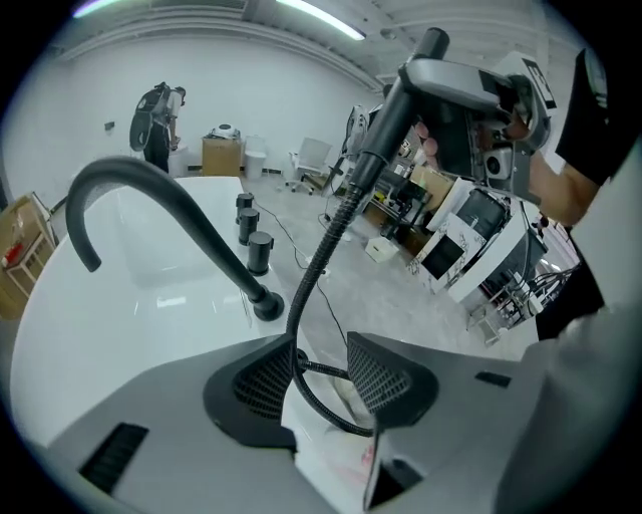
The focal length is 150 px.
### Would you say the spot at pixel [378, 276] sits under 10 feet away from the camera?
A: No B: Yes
B

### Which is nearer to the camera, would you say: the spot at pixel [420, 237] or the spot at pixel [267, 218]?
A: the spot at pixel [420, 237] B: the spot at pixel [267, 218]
B

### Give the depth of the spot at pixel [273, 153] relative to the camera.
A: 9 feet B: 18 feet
A

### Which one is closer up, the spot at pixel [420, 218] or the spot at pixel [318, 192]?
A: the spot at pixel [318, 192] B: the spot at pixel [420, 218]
B

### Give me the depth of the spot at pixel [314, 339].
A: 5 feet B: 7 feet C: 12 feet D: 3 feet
D

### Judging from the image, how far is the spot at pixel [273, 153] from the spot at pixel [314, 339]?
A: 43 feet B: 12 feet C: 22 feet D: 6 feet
B

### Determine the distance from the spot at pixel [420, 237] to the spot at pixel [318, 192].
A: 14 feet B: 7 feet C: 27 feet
B

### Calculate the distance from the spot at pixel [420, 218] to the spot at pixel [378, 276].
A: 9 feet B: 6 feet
B

